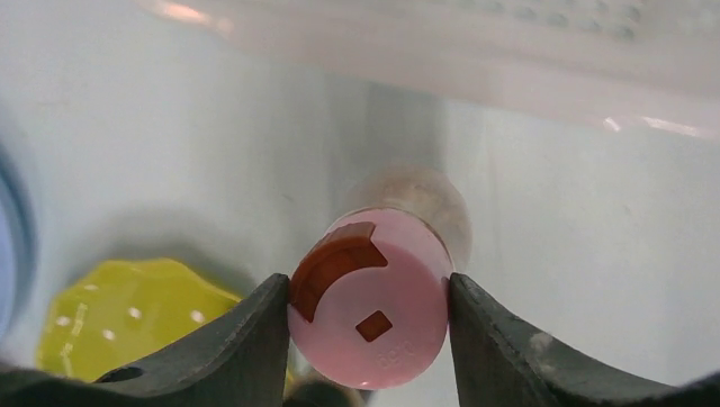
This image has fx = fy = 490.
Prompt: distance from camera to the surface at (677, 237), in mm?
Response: Roughly 242 millimetres.

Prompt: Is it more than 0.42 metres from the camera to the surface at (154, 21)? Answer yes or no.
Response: no

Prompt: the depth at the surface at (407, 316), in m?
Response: About 0.13 metres.

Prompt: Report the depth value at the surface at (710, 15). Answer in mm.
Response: That's 229 millimetres.

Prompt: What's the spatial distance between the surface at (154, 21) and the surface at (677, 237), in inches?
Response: About 13 inches, straight-line.

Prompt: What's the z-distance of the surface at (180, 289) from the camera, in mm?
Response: Roughly 311 millimetres from the viewpoint.

